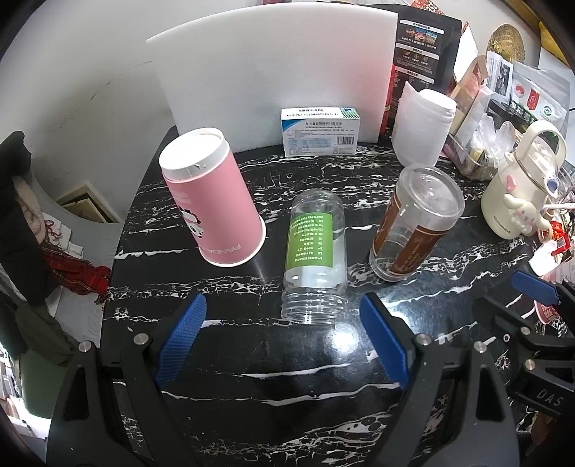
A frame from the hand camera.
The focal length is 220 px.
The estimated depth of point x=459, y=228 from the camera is 10 inches.
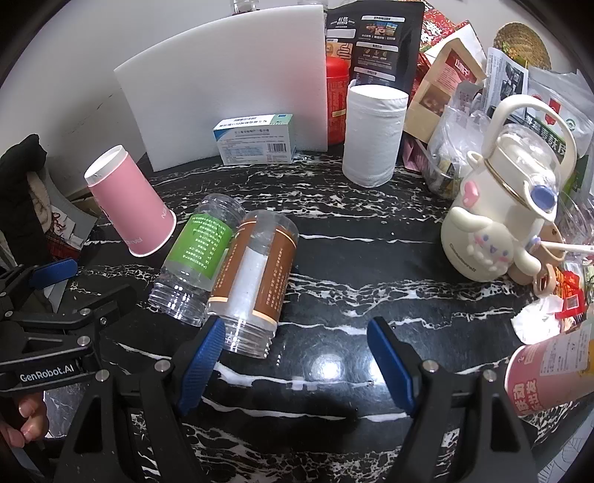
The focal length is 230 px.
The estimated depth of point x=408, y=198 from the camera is 11 inches.
